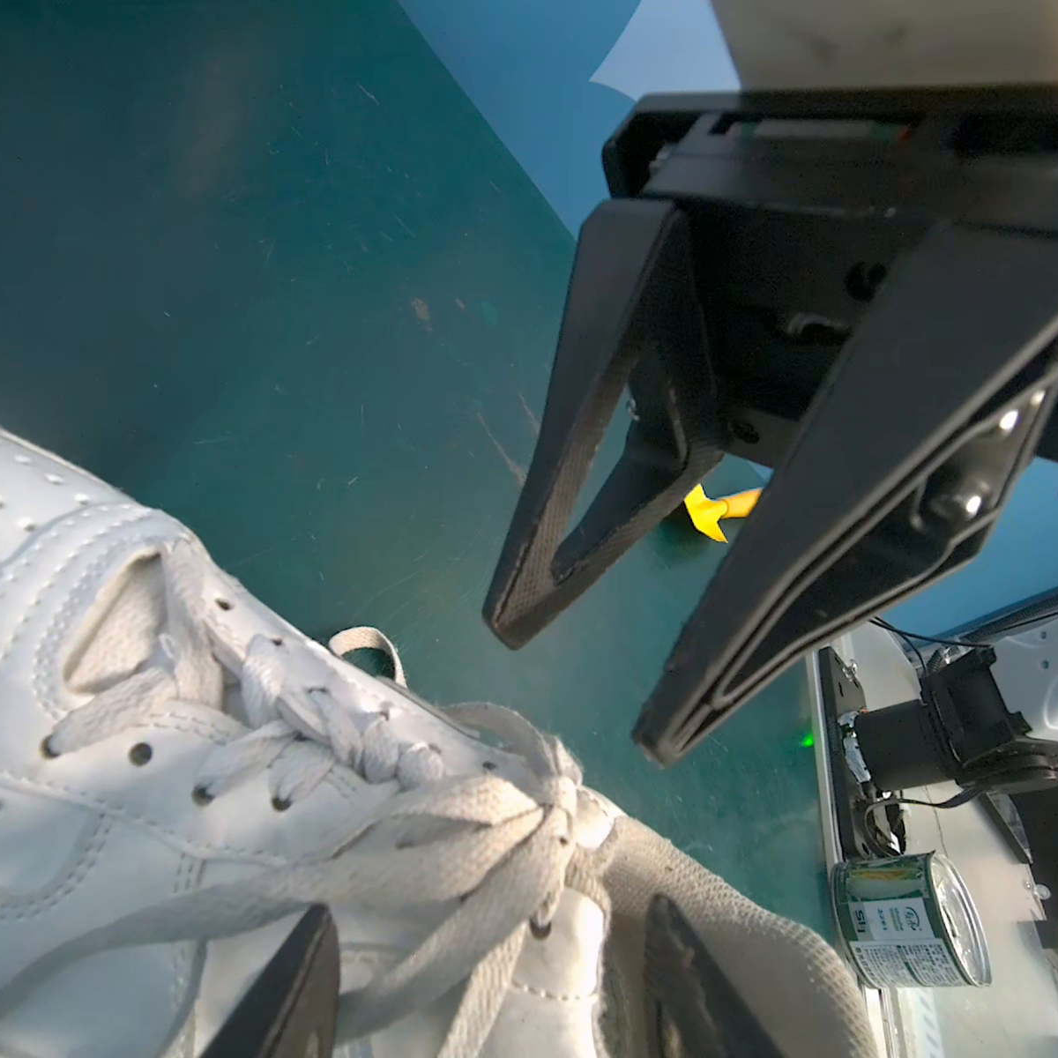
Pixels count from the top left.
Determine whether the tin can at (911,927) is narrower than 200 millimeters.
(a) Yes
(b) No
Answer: a
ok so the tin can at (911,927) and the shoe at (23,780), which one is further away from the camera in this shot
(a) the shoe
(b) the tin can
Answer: b
